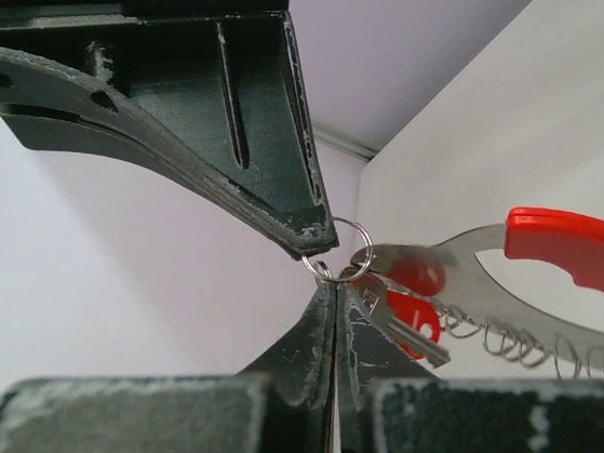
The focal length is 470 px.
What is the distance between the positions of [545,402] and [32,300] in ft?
2.566

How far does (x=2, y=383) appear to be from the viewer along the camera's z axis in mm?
640

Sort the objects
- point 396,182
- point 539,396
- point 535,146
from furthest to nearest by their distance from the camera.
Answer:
1. point 396,182
2. point 535,146
3. point 539,396

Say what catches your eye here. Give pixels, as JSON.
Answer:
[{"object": "small split ring", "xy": [366, 238]}, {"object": "red tag", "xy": [414, 314]}]

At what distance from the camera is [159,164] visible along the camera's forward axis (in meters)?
0.165

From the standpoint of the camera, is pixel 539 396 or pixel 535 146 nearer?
pixel 539 396

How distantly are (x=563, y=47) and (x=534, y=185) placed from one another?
18.8 centimetres

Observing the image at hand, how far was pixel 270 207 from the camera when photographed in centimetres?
14.5

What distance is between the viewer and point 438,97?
0.832 m

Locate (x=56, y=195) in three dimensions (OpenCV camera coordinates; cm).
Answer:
(-38.6, -4.9, 76.9)

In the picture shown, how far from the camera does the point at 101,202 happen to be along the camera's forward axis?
79.4 cm

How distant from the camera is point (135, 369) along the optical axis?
71.4cm

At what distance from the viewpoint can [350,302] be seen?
12.3 cm

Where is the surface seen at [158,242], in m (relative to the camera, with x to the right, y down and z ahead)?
(-0.241, 0.028, 0.808)

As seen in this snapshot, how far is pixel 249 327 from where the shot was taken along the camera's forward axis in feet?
2.666

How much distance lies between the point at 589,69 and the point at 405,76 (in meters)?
0.408

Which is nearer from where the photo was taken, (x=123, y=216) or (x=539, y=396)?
(x=539, y=396)

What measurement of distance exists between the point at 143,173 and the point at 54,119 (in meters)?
0.708
